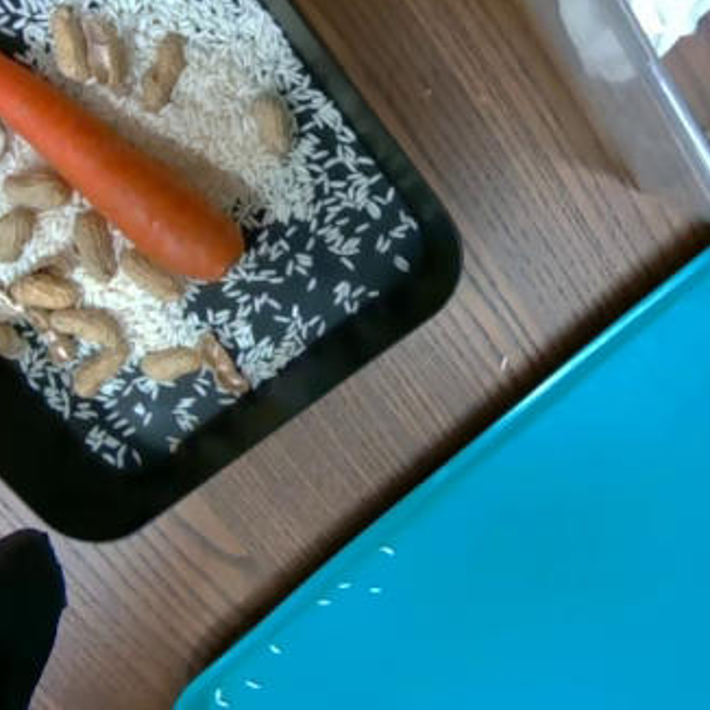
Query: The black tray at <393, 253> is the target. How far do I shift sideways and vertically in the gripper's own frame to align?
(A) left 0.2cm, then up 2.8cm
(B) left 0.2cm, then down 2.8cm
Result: (B) left 0.2cm, then down 2.8cm
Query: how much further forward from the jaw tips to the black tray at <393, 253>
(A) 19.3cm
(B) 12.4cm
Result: (A) 19.3cm
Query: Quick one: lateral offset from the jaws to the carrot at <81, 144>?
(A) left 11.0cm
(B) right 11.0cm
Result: (A) left 11.0cm
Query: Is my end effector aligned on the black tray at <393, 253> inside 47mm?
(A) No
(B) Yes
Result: (B) Yes
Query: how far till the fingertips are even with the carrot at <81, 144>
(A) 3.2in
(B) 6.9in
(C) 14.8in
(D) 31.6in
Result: (B) 6.9in
